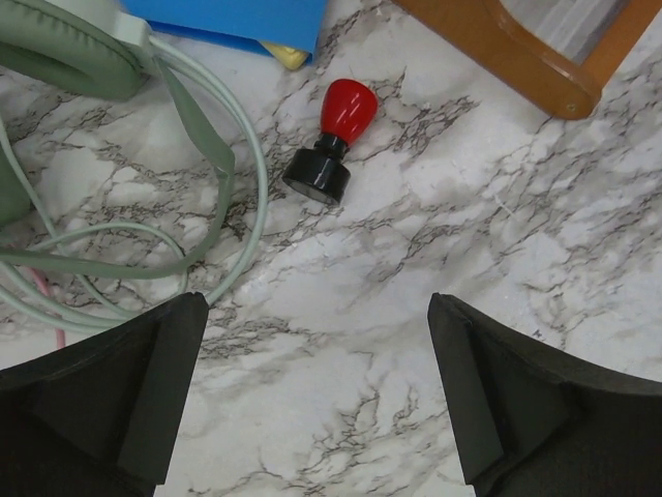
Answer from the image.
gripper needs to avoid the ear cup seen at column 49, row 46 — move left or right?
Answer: right
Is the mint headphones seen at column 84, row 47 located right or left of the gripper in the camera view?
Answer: left
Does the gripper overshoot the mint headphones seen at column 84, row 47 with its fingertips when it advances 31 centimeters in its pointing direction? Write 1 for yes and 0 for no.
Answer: 1
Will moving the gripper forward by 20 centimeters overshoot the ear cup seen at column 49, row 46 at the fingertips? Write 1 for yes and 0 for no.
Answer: 1
